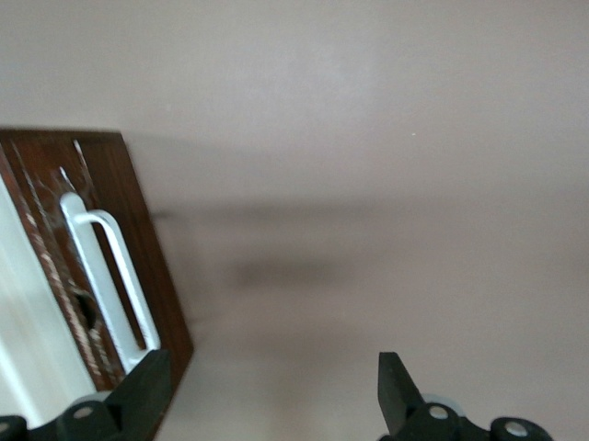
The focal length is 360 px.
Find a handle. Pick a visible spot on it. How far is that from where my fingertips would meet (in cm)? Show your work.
Where the fingertips would meet: pixel (270, 339), depth ≈ 16.3 cm
Handle: pixel (103, 276), depth ≈ 36.6 cm
Forward = object depth - fingertip depth = 36.6 - 16.3 = 20.3 cm
Right of the fingertips ≈ -18.7 cm
Down from the fingertips ≈ 0.0 cm
Total distance = √(forward² + right² + down²) = √(20.3² + (-18.7)² + 0.0²) = 27.6 cm
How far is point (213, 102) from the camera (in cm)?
47.3
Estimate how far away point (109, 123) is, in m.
0.478
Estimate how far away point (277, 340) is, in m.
0.583
